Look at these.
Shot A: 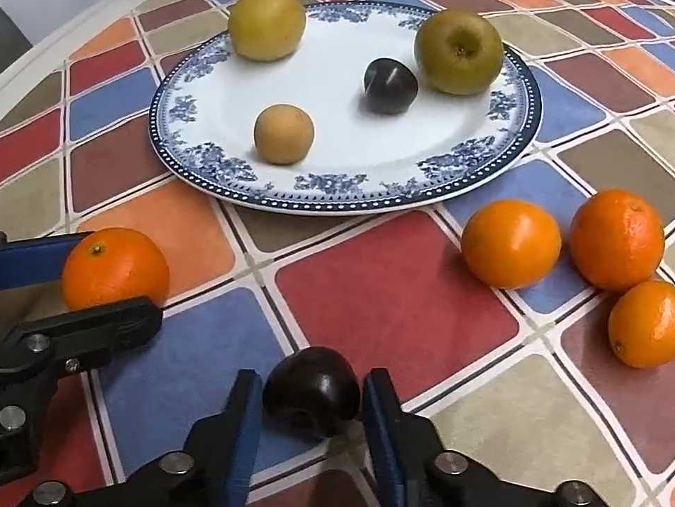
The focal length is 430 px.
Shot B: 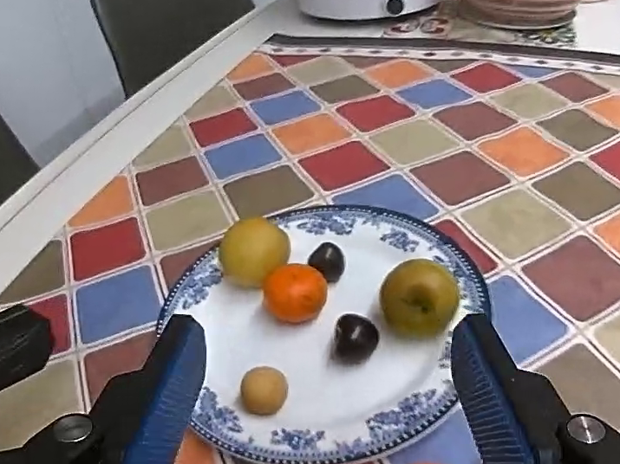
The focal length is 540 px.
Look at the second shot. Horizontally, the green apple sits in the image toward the right.
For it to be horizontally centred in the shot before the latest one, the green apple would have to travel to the left.
